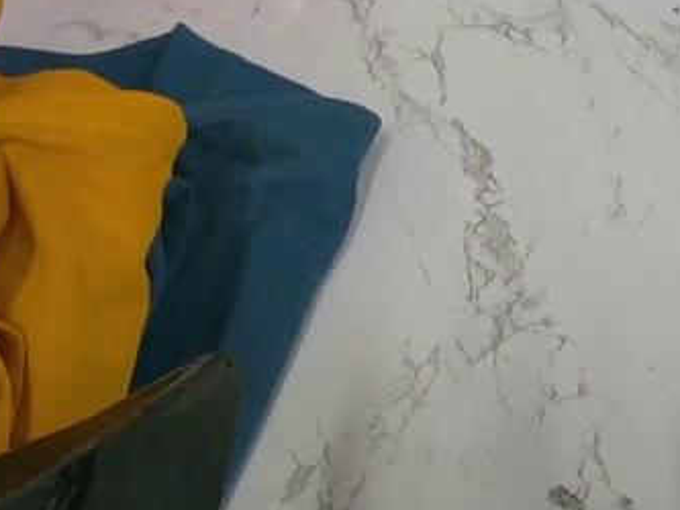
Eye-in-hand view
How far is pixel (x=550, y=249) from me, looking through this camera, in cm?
About 24.8 centimeters
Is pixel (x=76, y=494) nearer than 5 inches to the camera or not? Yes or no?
Yes
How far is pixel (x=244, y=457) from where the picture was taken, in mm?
About 224 millimeters
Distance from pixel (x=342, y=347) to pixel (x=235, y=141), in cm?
About 7.1 centimeters
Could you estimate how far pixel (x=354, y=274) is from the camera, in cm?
About 25.2 centimeters
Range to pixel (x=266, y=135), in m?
About 0.251 meters
